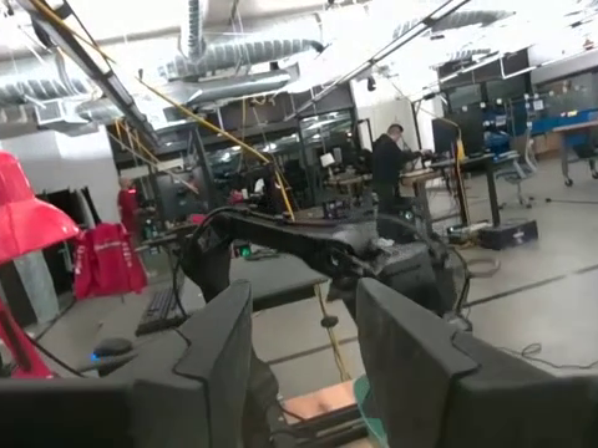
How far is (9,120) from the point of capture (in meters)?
4.655

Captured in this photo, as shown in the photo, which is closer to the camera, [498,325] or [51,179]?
[498,325]

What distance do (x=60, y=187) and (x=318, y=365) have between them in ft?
14.553

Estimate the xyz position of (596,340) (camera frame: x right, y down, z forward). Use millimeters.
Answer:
(1689, 665, 2403)

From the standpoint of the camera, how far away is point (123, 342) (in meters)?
1.160

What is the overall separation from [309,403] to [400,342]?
828 millimetres

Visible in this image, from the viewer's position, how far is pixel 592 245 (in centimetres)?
388.2

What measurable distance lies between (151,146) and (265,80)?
180.5cm

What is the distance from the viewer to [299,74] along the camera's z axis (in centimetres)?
559.7

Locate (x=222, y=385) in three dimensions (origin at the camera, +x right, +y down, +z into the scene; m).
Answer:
(-0.012, 0.026, 0.064)

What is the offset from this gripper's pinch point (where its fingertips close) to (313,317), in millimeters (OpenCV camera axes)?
(116, 800, 3413)

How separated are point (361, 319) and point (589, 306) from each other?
131.99 inches

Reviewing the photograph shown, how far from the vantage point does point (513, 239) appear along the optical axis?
436.9 cm

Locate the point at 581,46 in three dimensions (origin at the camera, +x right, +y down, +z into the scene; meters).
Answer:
(3.747, -2.365, 5.623)

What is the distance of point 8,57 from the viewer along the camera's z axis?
3.825 meters

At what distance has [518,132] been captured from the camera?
19.254 feet

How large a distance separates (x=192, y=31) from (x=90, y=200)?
2824 millimetres

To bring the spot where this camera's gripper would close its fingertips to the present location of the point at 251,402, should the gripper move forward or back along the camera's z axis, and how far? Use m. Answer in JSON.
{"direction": "forward", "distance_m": 0.539}

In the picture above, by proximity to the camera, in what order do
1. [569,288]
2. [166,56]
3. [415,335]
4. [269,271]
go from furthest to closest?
[166,56] > [569,288] > [269,271] > [415,335]

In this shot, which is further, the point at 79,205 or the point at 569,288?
the point at 79,205

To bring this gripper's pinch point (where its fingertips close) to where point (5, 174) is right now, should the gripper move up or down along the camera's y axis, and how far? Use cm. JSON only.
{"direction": "up", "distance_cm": 7.9}

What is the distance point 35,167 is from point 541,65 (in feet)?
23.108

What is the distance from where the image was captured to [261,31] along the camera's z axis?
4477 mm

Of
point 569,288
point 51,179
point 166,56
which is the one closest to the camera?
point 569,288

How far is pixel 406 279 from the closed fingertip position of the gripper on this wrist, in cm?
40.1

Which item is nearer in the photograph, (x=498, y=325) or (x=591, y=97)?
(x=498, y=325)

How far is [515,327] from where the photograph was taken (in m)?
2.724
